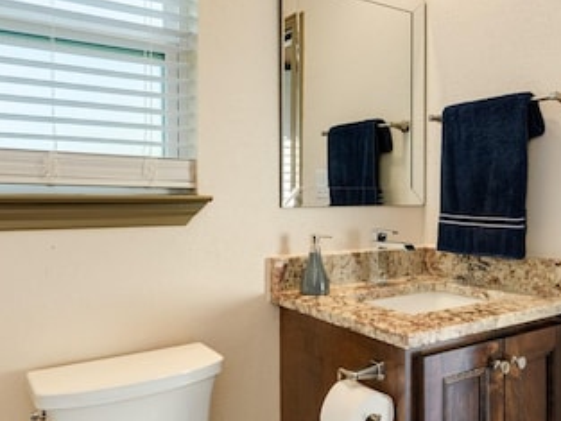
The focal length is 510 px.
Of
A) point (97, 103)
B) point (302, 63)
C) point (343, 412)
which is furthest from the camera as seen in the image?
point (302, 63)

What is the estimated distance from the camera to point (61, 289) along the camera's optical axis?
1.38 meters

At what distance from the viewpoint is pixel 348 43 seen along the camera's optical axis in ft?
5.78

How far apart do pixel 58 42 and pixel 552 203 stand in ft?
4.81

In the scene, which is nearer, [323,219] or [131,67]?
[131,67]

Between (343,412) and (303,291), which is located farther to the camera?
(303,291)

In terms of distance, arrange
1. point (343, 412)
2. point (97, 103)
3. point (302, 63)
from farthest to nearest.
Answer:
point (302, 63) > point (97, 103) > point (343, 412)

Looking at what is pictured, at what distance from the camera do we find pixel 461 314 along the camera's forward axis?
4.26 ft

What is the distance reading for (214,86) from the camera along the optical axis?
153 cm

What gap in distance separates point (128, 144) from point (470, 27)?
1.20 meters

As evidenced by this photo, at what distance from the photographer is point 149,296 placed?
1477 mm

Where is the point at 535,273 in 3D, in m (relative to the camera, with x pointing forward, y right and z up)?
(1.52, 0.79, -0.19)

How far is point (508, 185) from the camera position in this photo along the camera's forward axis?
4.90ft

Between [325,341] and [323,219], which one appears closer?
[325,341]

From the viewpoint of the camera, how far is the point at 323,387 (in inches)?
56.9

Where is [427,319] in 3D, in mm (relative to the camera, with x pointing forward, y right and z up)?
(1245, 367, -268)

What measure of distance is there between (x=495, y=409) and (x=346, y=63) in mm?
1176

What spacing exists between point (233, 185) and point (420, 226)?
780 millimetres

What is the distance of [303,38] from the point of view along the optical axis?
1.66m

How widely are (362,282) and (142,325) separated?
0.73 meters

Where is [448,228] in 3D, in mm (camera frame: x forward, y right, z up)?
(1703, 580, -60)

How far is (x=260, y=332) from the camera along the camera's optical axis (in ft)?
5.38

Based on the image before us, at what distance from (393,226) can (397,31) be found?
28.7 inches
